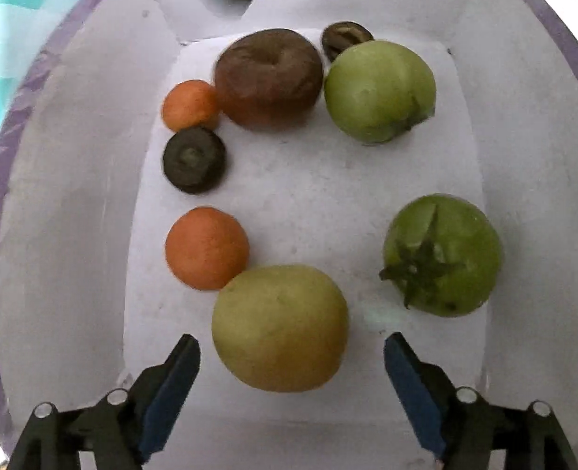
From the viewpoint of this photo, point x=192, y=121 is 0.18 m away.
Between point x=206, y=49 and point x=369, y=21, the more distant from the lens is point x=206, y=49.
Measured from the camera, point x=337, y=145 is 0.19 m away.
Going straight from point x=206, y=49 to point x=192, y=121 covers 0.10 m.
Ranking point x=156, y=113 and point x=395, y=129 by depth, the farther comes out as point x=156, y=113.
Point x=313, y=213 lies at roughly 0.18 m from the camera.
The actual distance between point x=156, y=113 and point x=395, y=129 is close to 0.17 m.
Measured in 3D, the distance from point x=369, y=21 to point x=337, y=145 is 0.12 m.
